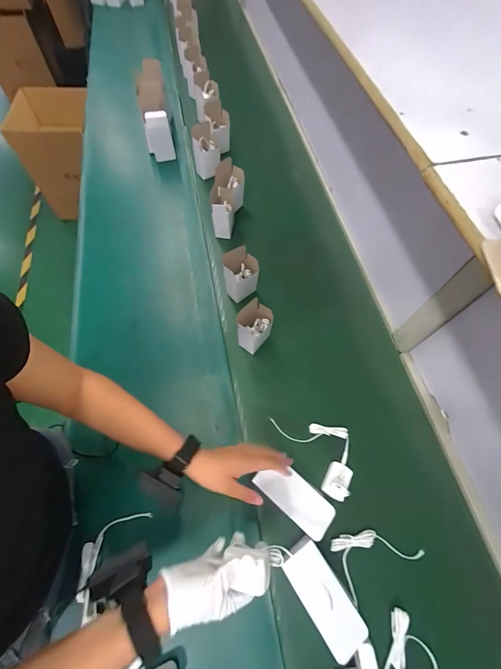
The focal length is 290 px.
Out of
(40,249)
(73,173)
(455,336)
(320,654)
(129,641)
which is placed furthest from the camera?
(40,249)

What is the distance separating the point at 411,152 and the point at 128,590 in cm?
57.4

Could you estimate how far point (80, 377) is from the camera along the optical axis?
15.82 inches

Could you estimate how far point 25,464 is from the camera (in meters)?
0.490

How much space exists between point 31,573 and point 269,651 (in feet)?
1.219

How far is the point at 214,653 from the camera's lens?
1.496 ft

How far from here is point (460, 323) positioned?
58.1 centimetres

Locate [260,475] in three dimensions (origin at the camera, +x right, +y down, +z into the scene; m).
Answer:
(0.018, 0.250, 0.522)

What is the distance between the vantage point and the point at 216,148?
901 mm

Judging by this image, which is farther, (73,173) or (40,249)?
(40,249)

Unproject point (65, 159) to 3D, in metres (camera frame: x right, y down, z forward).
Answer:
(-0.995, -0.943, 1.584)

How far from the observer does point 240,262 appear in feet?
2.239

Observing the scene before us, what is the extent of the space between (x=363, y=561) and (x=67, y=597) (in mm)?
501

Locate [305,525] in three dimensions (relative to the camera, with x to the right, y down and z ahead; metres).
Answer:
(0.094, 0.325, 0.500)

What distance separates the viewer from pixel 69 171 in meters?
1.648

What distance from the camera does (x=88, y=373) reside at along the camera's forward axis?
1.356ft

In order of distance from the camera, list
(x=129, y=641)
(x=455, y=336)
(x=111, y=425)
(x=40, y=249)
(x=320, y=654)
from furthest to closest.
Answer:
(x=40, y=249) → (x=455, y=336) → (x=320, y=654) → (x=111, y=425) → (x=129, y=641)

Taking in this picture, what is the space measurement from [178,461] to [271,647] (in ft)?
1.108

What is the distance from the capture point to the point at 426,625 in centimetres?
50.3

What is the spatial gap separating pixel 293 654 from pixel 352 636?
11.3 centimetres

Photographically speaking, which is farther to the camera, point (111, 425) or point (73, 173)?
point (73, 173)

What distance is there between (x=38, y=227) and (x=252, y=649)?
2209 mm
